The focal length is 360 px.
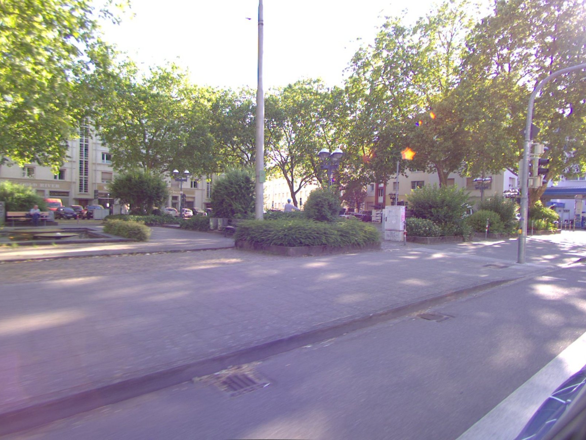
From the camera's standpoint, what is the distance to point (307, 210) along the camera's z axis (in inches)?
532

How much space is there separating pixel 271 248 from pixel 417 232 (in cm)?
830

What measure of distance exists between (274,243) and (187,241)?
3982 millimetres

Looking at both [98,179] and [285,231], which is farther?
[98,179]

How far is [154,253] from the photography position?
33.4 ft

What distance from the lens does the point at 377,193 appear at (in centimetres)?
6828

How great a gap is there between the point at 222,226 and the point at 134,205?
11.2m

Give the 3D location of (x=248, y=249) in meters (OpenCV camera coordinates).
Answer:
(-1.44, 0.93, 11.76)

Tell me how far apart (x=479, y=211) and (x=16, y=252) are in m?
22.9

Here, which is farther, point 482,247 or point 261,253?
point 482,247

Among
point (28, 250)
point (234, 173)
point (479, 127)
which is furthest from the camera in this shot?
point (479, 127)

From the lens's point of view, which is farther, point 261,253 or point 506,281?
point 261,253

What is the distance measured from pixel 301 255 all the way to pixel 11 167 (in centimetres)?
5362

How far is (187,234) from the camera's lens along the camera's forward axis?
16.9 metres

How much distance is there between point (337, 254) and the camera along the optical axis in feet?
36.1

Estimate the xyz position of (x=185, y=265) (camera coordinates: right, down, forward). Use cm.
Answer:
(-239, 97, 792)

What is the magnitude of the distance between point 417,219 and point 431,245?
244 centimetres

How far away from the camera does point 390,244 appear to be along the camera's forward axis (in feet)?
47.8

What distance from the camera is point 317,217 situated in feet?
45.3

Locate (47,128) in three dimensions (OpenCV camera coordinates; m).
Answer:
(-21.37, -7.69, 30.27)

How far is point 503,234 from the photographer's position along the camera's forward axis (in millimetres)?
21860

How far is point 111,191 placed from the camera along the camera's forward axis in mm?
24281

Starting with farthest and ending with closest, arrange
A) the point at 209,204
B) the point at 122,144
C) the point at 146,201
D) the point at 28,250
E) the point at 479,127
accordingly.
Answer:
the point at 122,144 → the point at 479,127 → the point at 146,201 → the point at 209,204 → the point at 28,250
